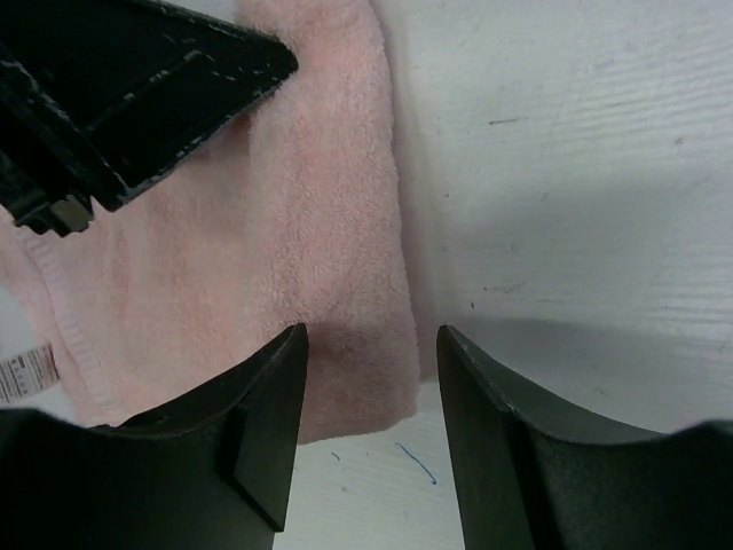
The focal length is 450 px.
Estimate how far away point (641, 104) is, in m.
0.134
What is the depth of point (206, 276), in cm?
22.2
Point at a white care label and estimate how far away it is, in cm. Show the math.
Pixel: (29, 372)
Edges: (18, 355), (32, 394)
Size in the image = sqrt((32 - 18)**2 + (394 - 355)**2) = 41 px
Physical size ~ 2.8 cm
Distance = focal length * physical size / size in the image = 450 * 2.8 / 41 = 30.7 cm
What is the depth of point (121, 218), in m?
0.239
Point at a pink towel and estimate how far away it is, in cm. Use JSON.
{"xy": [270, 234], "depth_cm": 16.1}
